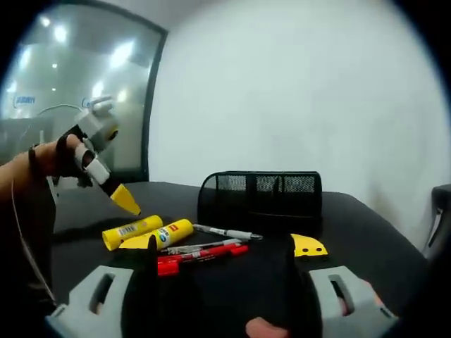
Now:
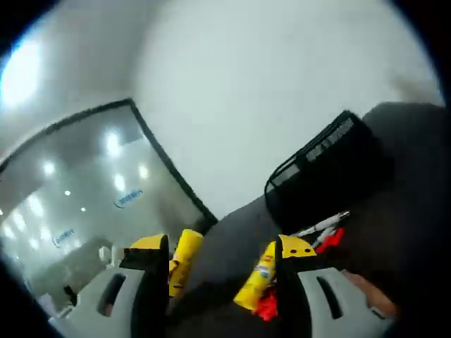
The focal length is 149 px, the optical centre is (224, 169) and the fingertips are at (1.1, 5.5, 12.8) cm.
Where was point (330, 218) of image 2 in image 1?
[242, 233]
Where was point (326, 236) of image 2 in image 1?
[231, 243]
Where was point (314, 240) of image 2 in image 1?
[219, 240]
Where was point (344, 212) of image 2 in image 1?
[256, 235]
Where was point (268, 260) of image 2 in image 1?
[172, 228]
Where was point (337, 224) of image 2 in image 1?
[246, 241]
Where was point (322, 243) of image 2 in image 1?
[223, 246]
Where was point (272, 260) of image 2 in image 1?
[178, 231]
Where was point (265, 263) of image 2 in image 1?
[168, 229]
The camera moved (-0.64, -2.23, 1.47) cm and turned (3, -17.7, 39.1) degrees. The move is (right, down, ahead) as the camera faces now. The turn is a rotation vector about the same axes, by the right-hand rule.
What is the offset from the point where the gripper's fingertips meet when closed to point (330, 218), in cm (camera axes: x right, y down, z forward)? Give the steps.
Match in image 1: (242, 233)
Lens distortion: too large to triangulate
Estimated depth ≈ 14.8 cm
Right of the camera ≈ 13.6 cm
Down from the camera ≈ 6.3 cm
Offset = (right, down, depth) − fingertips = (13.6, 6.3, 14.8) − (1.1, 5.5, 12.8) = (12.5, 0.8, 2.0) cm
Is that point where the fingertips would close? no
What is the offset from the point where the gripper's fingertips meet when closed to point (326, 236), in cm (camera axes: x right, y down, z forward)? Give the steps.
Match in image 1: (231, 243)
Lens distortion: too large to triangulate
Estimated depth ≈ 13.8 cm
Right of the camera ≈ 12.5 cm
Down from the camera ≈ 8.3 cm
Offset = (right, down, depth) − fingertips = (12.5, 8.3, 13.8) − (1.1, 5.5, 12.8) = (11.4, 2.8, 1.0) cm
Is that point where the fingertips would close? no
